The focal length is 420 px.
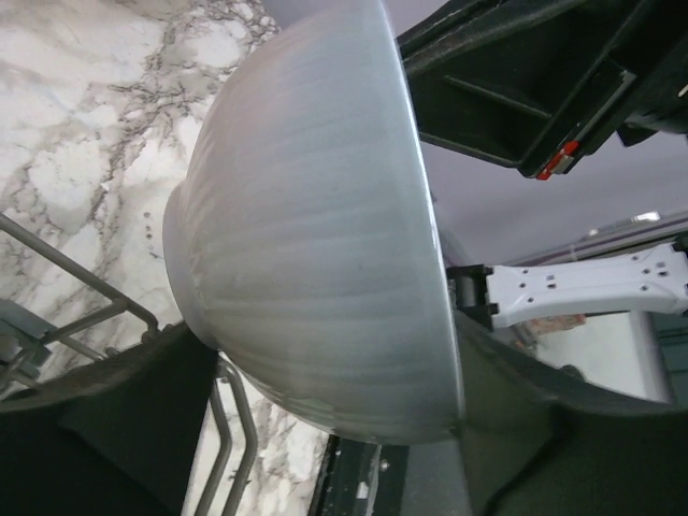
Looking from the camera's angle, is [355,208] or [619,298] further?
[619,298]

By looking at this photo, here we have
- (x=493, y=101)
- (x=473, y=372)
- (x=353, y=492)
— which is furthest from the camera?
(x=353, y=492)

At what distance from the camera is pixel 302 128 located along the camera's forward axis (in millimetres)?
81

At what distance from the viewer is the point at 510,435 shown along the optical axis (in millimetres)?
82

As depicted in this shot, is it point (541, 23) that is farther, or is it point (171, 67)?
point (171, 67)

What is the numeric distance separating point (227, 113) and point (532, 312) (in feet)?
1.474

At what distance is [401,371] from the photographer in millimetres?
83

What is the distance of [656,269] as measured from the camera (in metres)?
0.427

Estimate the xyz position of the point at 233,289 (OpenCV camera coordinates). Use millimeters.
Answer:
(-25, 6, 94)

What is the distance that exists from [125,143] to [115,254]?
0.331 ft

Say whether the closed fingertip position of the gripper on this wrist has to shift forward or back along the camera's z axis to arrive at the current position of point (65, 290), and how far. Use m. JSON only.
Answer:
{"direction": "forward", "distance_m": 0.142}

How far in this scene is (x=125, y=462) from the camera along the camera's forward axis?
0.279ft

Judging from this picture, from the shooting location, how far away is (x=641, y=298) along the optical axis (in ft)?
1.399

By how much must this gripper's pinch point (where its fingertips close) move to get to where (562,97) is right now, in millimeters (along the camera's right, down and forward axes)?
(88, -81, 8)

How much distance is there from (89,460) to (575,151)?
18.8 cm

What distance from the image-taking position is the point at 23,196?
0.288 m

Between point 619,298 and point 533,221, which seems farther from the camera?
point 533,221

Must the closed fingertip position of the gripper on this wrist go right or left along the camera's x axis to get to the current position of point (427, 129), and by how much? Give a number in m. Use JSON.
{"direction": "right", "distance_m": 0.038}

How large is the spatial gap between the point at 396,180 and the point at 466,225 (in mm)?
780

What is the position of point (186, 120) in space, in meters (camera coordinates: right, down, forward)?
(-0.159, -0.140, 0.413)

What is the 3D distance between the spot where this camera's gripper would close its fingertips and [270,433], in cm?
28.4

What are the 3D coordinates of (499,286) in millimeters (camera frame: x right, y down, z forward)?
(173, 27, 480)

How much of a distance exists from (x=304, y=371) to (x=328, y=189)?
0.039 meters

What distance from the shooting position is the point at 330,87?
80 millimetres

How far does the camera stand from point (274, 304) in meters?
0.088

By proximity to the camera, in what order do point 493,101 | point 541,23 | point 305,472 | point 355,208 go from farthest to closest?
1. point 305,472
2. point 493,101
3. point 541,23
4. point 355,208

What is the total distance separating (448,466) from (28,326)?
1.824 ft
